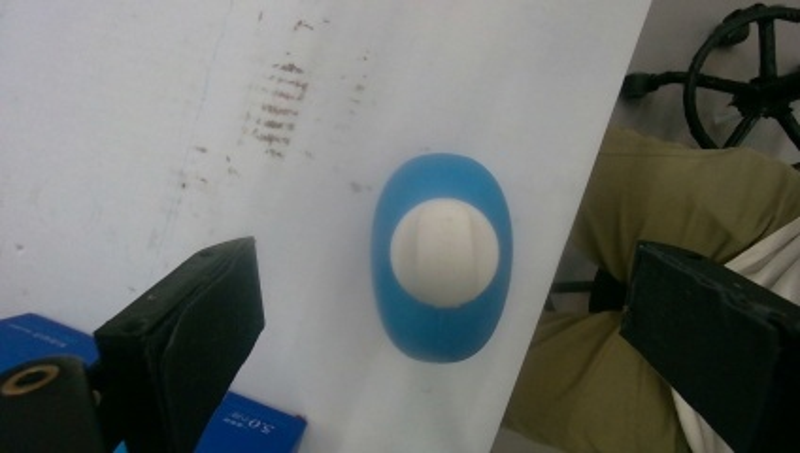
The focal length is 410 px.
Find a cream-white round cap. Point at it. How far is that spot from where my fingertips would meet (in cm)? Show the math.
Where the fingertips would meet: pixel (435, 254), depth ≈ 11.4 cm
Cream-white round cap: pixel (444, 253), depth ≈ 11.7 cm
Forward = object depth − fingertip depth = 11.7 − 11.4 = 0.3 cm
Right of the fingertips ≈ 0.3 cm
Down from the fingertips ≈ 0.0 cm
Distance = √(forward² + right² + down²) = √(0.3² + 0.3² + 0.0²) = 0.4 cm
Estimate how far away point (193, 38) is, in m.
0.318
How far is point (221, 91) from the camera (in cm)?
31.8
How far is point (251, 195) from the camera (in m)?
0.318
